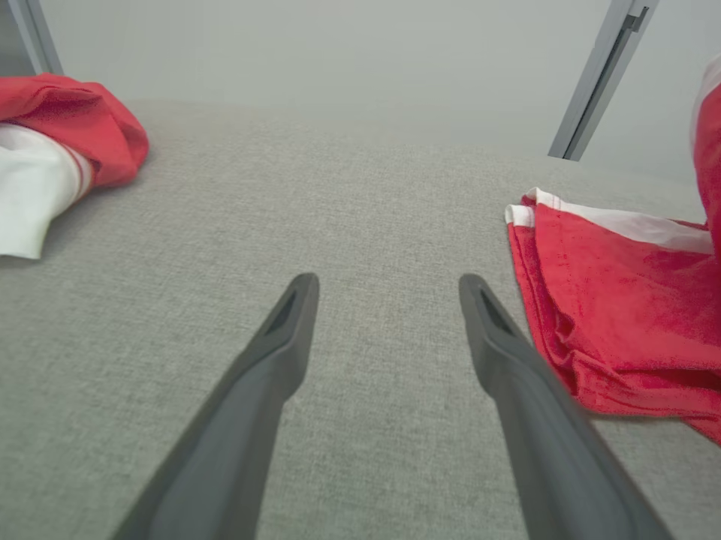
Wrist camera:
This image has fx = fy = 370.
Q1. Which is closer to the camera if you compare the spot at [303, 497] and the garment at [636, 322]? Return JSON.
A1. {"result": "spot at [303, 497]"}

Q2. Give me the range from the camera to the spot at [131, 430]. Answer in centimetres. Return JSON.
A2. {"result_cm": 15.1}

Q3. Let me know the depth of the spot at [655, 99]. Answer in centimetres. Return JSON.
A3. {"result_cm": 54.5}

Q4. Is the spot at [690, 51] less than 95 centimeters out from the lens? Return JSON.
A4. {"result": true}

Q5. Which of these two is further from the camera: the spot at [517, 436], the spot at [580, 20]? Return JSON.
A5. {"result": "spot at [580, 20]"}

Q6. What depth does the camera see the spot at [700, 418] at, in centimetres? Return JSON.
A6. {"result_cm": 14.7}

